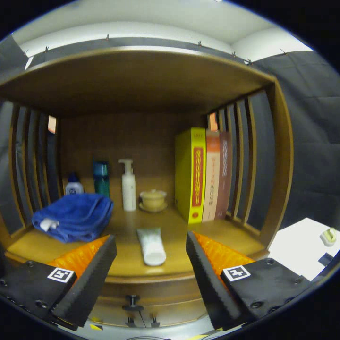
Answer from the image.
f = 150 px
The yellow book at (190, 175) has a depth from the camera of 15.8 inches.
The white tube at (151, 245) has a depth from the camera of 9.8 inches.
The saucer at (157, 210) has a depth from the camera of 19.3 inches.
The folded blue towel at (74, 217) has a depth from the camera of 11.2 inches.
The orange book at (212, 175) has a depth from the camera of 15.8 inches.
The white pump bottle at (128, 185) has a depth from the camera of 19.4 inches.
